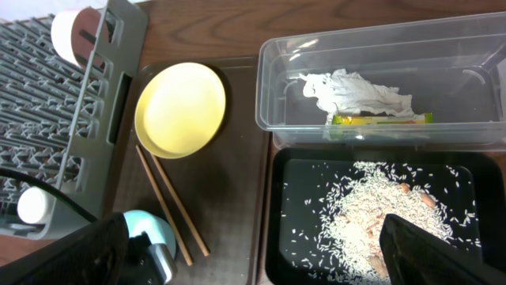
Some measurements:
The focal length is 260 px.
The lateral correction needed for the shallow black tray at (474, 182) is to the right.
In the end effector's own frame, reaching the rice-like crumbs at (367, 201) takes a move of 6 in to the right, 6 in down and 9 in forward.
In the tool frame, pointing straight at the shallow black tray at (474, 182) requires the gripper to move down.
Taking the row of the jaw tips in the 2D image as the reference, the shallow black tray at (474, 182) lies above it.
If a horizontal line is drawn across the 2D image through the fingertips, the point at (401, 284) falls below it.
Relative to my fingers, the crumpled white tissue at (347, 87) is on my right.
